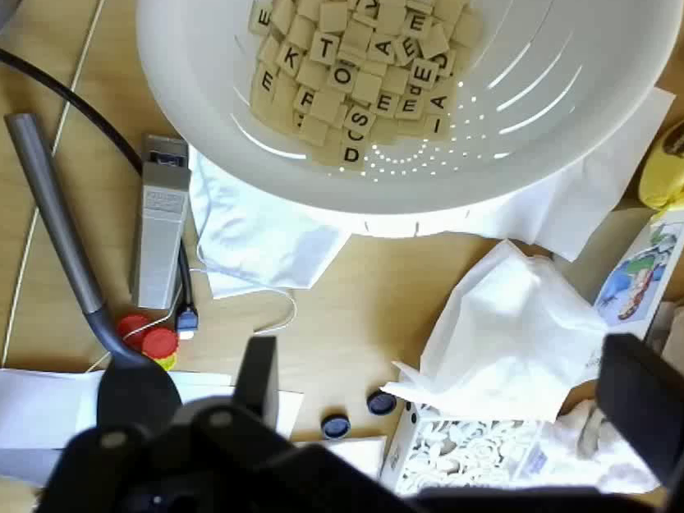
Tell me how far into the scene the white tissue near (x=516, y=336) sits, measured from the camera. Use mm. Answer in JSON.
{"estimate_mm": 584}
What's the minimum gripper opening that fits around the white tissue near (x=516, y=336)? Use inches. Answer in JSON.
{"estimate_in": 5.8}
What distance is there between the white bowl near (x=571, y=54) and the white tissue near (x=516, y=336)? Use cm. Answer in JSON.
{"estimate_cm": 30.1}
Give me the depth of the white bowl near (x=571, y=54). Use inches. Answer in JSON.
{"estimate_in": 13.8}
